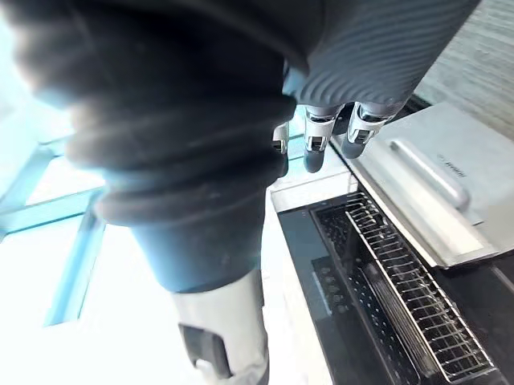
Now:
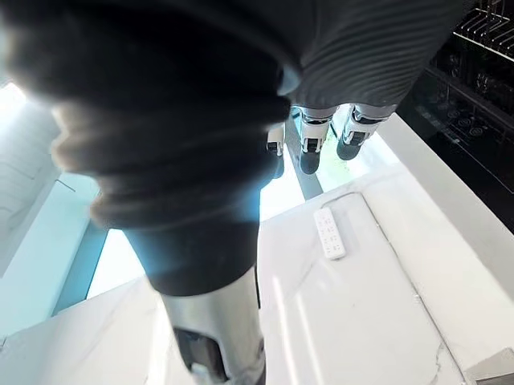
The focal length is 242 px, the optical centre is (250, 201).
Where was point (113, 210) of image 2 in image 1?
on the gripper
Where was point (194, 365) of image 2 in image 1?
on the gripper
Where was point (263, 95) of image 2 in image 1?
on the gripper
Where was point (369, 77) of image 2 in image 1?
on the gripper
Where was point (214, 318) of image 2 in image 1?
moved
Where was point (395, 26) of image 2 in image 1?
on the gripper
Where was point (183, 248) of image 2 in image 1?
on the gripper
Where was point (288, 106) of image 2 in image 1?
on the gripper
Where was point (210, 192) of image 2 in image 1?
on the gripper
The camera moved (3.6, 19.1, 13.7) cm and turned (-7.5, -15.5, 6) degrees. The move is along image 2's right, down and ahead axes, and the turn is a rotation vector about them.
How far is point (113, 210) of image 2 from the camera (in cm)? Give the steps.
Same point in image 1: it moves with the camera, so can't triangulate
Depth ~ 6.1 cm
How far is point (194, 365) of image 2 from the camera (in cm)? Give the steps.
Same point in image 1: it moves with the camera, so can't triangulate
Depth ~ 7.0 cm
